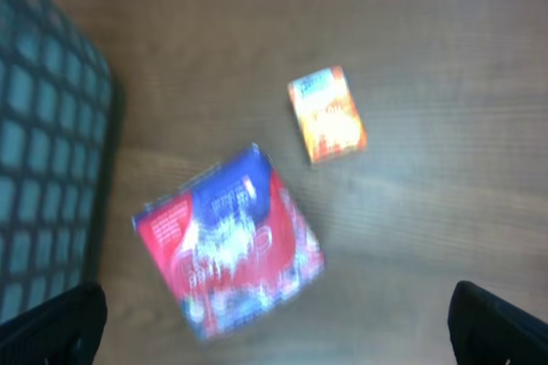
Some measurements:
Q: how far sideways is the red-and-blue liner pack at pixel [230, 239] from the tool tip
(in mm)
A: Close to 32 mm to the left.
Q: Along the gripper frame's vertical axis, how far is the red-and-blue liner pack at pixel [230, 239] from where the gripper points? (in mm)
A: Shift 88 mm down.
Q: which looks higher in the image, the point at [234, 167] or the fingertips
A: In the image, the point at [234, 167] appears higher than the fingertips.
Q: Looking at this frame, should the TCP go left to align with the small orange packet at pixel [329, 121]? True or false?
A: false
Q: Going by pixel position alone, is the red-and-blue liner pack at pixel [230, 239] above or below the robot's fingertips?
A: The red-and-blue liner pack at pixel [230, 239] appears above the robot's fingertips in the camera image.
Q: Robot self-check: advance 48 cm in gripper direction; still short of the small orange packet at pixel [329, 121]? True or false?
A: false
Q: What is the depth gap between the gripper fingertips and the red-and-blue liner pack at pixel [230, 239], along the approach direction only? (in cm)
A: Approx. 15.1 cm.
